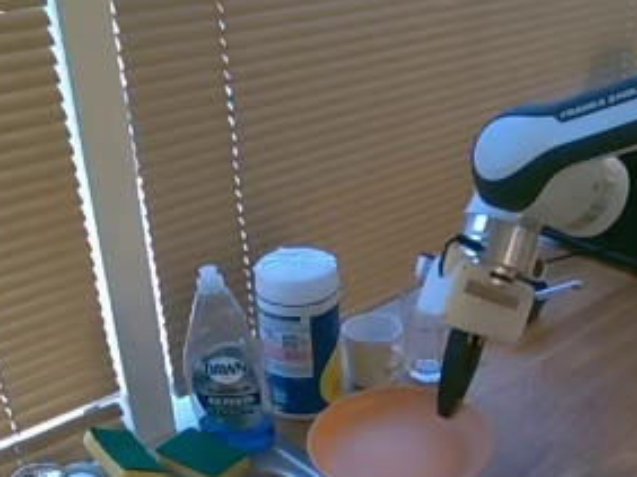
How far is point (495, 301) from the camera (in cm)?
103.1
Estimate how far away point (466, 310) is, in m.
0.983
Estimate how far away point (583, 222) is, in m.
0.929
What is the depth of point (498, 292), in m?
1.034
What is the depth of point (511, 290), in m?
1.053
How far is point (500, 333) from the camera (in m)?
1.061
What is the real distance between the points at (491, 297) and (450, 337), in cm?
6.5
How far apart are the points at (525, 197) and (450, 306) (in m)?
0.146
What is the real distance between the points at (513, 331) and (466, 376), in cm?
9.4
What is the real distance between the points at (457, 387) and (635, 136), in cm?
35.4
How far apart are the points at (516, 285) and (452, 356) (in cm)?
11.2
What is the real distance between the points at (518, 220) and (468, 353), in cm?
15.8
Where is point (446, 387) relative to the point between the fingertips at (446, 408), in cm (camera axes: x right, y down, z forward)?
-0.1, -2.4, -1.1
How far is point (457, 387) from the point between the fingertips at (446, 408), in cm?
3.1
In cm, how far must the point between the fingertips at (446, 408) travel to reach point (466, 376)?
4.3
